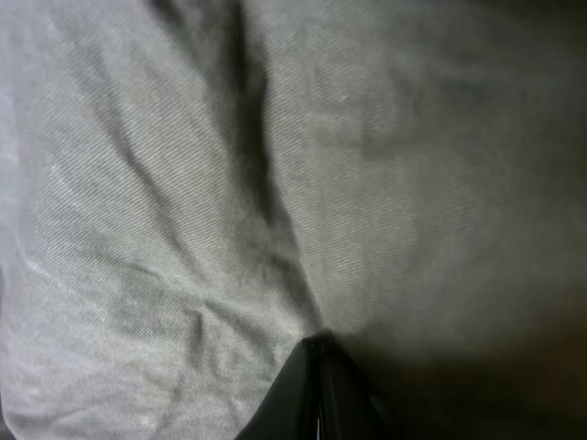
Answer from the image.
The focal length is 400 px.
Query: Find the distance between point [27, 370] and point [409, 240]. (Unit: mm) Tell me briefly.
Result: Straight line: 121 millimeters.
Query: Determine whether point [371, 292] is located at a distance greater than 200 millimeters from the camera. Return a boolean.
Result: False
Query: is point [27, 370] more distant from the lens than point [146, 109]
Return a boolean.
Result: True
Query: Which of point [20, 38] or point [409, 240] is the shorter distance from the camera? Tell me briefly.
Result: Closer: point [409, 240]
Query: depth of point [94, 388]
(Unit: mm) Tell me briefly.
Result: Roughly 117 millimeters.
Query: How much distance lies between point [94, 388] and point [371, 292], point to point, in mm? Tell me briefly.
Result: Around 87 millimeters.
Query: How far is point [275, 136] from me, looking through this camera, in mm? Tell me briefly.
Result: About 90 millimeters from the camera.
